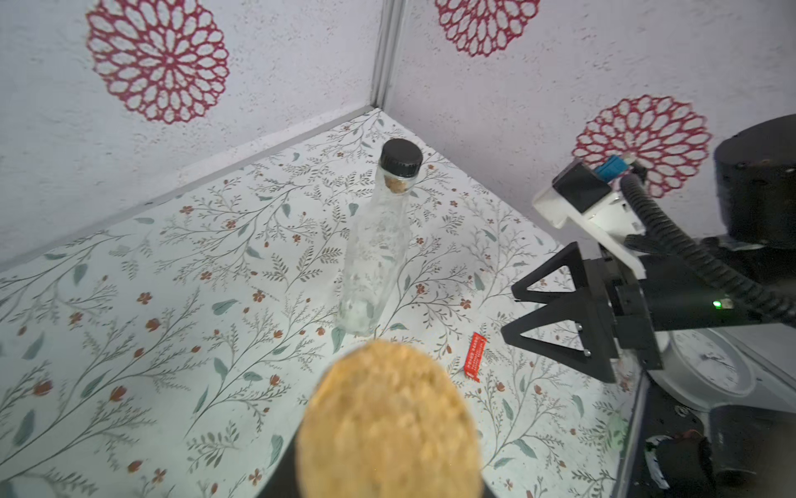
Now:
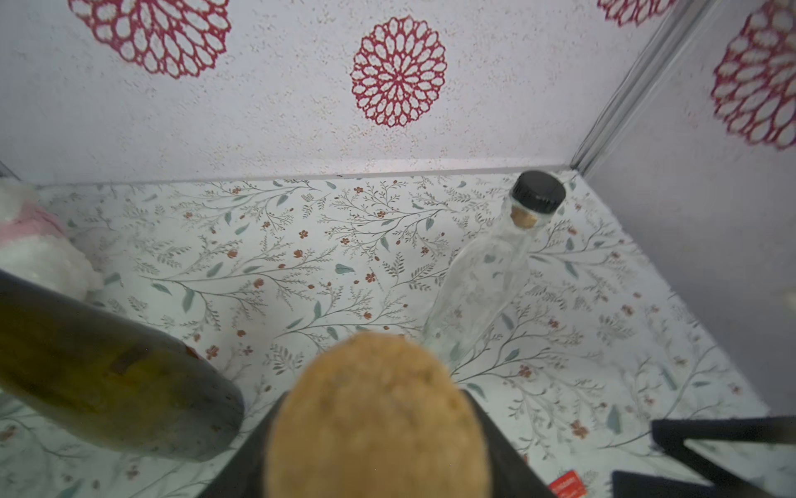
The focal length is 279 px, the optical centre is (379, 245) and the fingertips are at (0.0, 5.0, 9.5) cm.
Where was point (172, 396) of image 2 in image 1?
out of view
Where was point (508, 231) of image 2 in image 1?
[388, 198]
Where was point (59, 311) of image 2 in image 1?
out of view
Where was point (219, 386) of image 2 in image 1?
out of view
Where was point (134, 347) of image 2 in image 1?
out of view
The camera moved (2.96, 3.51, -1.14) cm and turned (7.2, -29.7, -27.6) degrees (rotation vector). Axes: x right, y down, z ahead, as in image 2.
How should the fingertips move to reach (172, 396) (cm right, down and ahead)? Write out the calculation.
In image 1: out of view, so can't triangulate
Depth: about 20.6 cm
Right of the camera: about -15.2 cm
Down from the camera: about 10.5 cm
Offset = (right, down, depth) - fingertips = (-15.2, 10.5, 20.6) - (0.0, 5.0, 9.5) = (-15.2, 5.5, 11.1) cm
Between the fingers? no
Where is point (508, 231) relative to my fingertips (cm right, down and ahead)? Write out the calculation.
In image 1: (388, 198)
Lens distortion: small
With the camera's turn undone = (388, 198) rotated by (-7.2, 29.7, 27.6) degrees = (560, 278)
Shift in x = 560 - 508 = 52 px
Pixels from centre = 560 - 379 = 181 px
Depth = (focal length * move right - pixels from centre * move ahead) / shift = (279 * 2.96 - 181 * (-1.14)) / 52 = (825.84 - (-206.34)) / 52 = 1032.18 / 52 = 19.8 cm
Right of the camera = (x - centre x) * depth / focal length = (508 - 379) * 19.8 / 279 = 9.2 cm
Down from the camera = (y - centre y) * depth / focal length = (231 - 245) * 19.8 / 279 = -1.0 cm
Offset = (right, down, depth) - fingertips = (9.2, -1.0, 19.8) - (0.0, 5.0, 9.5) = (9.2, -6.0, 10.3) cm
Between the fingers? no
